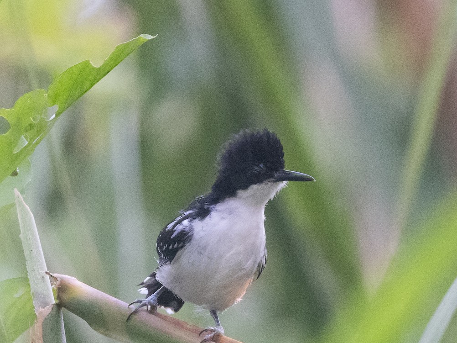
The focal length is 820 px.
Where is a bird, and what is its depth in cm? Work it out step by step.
Position in the image: (221, 232)
Edge pixels: (175, 310), (275, 134)
Apparent size = √((275 - 175)² + (310 - 134)²) = 202 px
Real size ≈ 8.5 cm
Depth = focal length × real size / apparent size = 820 × 8.5 / 202 = 34.5 cm
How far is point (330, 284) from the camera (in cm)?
27.2
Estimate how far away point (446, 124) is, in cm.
28.5
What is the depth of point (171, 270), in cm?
35.1
